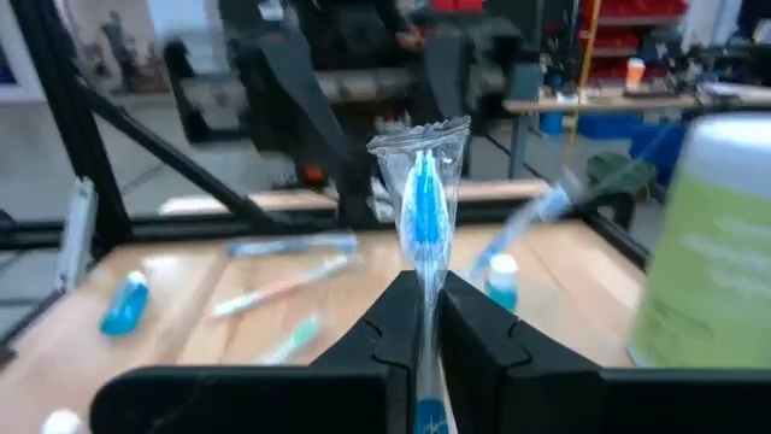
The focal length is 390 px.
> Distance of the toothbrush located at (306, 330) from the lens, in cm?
38.6 centimetres.
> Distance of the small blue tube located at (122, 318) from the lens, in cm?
40.5 centimetres.
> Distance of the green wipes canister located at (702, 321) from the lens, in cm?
28.6 centimetres.
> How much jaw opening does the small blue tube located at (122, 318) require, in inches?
1.3 inches.
